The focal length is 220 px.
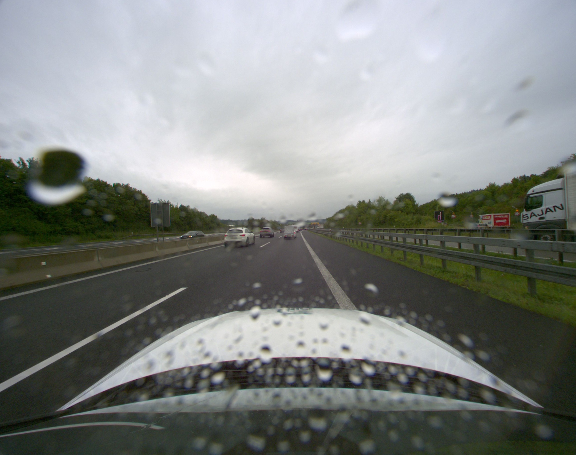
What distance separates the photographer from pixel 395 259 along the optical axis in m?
9.61

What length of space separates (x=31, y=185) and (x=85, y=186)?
36.2 feet

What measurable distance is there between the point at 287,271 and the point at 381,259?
16.2 ft

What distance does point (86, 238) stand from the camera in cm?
3646

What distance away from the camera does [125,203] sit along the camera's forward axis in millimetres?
49327

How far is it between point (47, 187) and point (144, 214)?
24.3m

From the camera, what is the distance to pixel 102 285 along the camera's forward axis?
5.99 m

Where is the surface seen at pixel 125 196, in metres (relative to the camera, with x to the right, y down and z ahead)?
(-39.35, -7.06, 51.04)

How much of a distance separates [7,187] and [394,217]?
64.2m

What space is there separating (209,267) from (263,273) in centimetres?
256

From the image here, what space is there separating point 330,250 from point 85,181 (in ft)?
178

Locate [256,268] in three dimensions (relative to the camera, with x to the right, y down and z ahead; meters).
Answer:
(-1.34, 1.58, 8.09)

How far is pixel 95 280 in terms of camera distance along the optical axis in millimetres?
6716

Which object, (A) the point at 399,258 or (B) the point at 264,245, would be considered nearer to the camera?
(A) the point at 399,258

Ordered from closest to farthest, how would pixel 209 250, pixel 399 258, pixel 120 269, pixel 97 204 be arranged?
pixel 120 269
pixel 399 258
pixel 209 250
pixel 97 204

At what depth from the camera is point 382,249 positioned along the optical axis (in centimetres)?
1423

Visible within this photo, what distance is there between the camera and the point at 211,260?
10.5 m

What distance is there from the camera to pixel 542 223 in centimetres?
1202

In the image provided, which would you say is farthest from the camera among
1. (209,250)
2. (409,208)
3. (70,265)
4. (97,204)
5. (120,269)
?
(409,208)

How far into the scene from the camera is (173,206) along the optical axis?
73.0 m

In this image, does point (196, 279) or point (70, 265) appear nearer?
point (196, 279)

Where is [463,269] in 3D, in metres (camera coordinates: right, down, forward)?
(6.46, 1.60, 8.12)
